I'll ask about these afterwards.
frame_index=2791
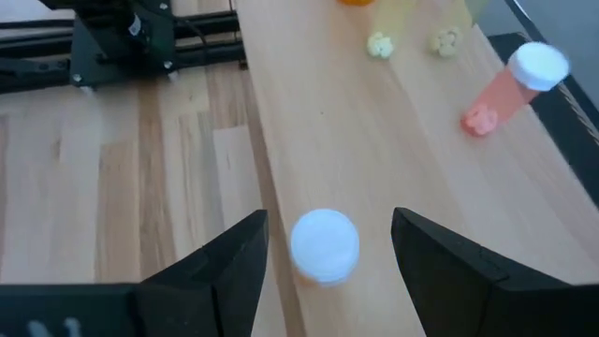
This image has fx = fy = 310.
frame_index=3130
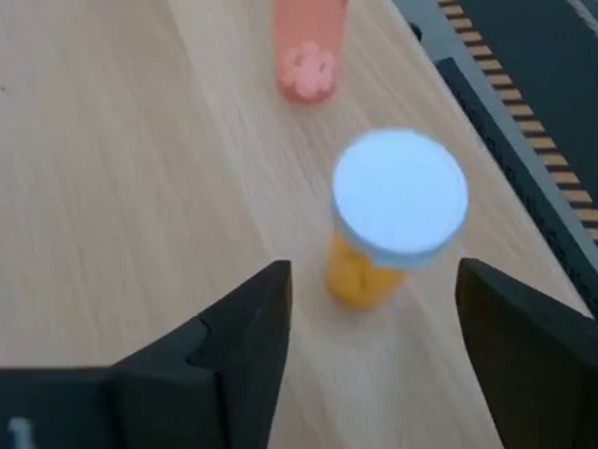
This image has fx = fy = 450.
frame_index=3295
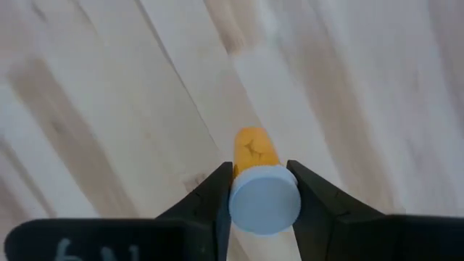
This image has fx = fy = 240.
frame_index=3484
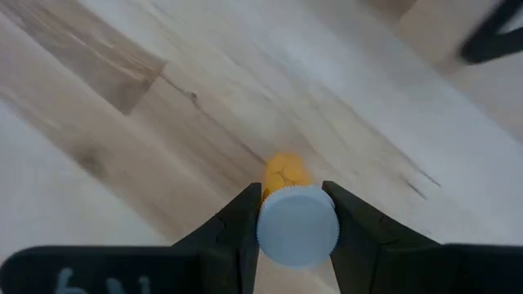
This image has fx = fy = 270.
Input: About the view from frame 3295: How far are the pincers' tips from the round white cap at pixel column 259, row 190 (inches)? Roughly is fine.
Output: About 1 in straight-line.
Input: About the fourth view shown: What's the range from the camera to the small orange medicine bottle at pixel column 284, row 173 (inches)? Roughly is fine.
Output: About 5 in.
